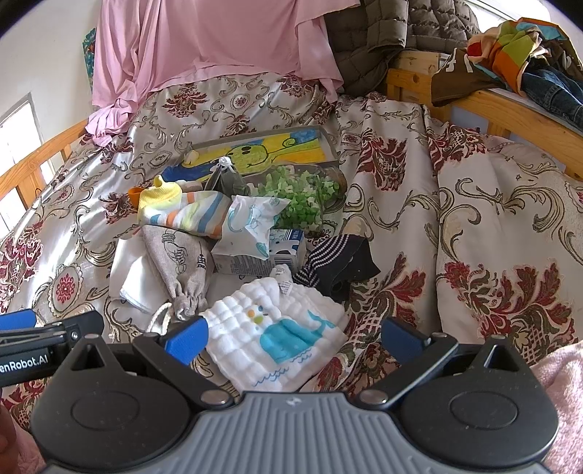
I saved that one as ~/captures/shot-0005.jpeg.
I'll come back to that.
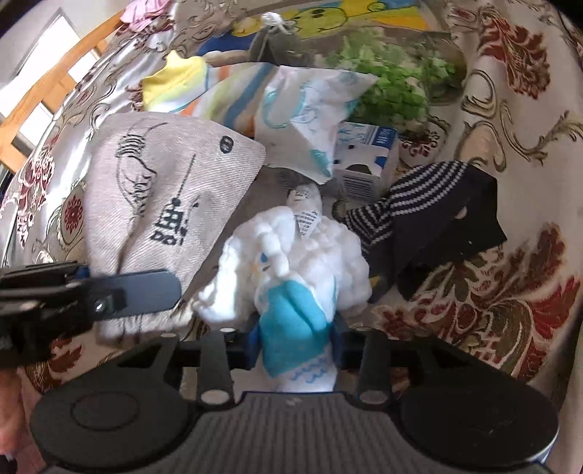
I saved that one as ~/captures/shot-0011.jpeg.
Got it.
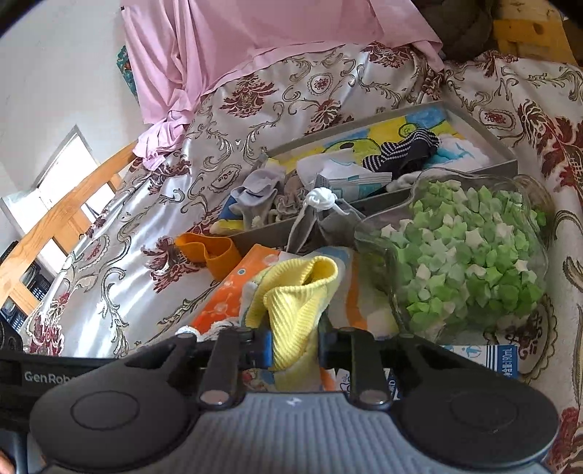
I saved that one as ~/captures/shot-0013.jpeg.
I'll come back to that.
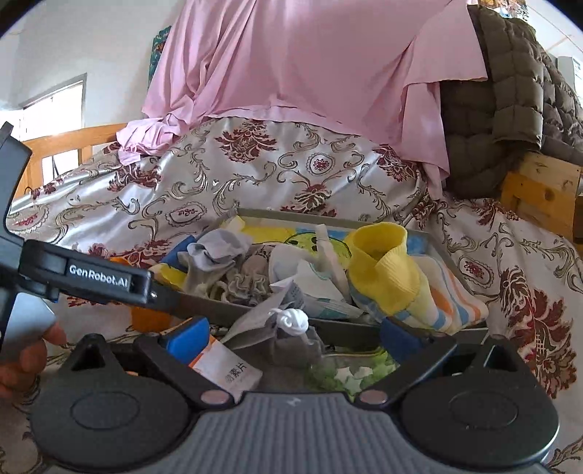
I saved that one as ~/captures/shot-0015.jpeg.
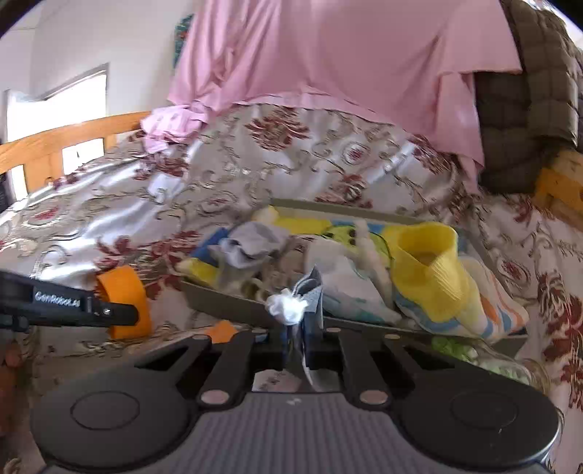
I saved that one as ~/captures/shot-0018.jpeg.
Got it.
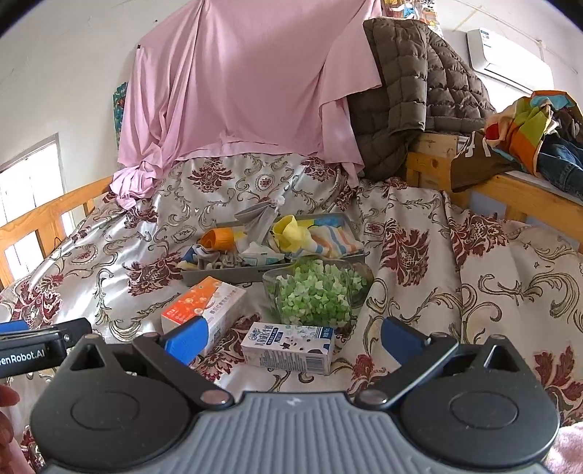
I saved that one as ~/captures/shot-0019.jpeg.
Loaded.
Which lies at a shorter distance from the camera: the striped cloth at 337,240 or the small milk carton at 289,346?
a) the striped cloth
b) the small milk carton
b
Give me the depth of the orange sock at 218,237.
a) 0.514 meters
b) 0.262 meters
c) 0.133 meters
a
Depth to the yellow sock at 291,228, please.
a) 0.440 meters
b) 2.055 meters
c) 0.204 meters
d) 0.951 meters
a
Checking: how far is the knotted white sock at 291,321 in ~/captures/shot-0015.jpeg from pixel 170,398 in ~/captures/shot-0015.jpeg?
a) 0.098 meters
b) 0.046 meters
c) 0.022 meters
a
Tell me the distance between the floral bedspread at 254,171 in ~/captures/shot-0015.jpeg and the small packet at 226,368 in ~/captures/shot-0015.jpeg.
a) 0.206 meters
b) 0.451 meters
b
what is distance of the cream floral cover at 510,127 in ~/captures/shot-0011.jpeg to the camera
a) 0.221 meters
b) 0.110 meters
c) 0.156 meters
c
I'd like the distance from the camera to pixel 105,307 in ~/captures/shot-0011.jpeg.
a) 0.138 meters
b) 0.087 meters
b
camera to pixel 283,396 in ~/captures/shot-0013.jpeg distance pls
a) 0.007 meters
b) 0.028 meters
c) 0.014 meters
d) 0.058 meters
d
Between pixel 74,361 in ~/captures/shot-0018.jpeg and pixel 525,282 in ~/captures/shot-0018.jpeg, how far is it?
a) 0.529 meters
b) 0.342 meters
a
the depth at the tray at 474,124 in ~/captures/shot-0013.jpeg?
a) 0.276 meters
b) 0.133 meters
a
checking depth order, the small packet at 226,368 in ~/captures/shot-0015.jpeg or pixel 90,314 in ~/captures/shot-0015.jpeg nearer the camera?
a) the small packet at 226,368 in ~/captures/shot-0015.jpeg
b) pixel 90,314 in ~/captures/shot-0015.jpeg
a
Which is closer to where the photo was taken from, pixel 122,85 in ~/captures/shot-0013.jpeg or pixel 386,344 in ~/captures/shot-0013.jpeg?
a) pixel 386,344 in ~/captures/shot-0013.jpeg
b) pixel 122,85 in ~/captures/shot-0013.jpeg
a
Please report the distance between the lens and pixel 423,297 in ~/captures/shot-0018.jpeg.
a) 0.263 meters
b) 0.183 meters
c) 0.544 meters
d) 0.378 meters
b
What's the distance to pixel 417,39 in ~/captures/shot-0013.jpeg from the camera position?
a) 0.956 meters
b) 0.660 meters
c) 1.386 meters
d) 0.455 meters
d
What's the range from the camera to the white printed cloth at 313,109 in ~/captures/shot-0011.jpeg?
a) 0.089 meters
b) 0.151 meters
b
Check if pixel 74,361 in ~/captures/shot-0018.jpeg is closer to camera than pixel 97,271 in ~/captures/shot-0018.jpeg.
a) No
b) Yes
b
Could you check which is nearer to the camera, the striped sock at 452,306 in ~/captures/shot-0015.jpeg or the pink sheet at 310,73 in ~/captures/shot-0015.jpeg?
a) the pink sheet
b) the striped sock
b
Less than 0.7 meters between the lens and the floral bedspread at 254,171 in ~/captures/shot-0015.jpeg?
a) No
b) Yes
b
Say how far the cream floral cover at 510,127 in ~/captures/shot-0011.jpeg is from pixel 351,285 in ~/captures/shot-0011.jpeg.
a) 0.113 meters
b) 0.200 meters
b
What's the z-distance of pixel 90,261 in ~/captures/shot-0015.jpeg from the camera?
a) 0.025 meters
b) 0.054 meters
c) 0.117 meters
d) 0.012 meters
c
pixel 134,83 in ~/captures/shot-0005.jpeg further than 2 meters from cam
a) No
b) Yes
a
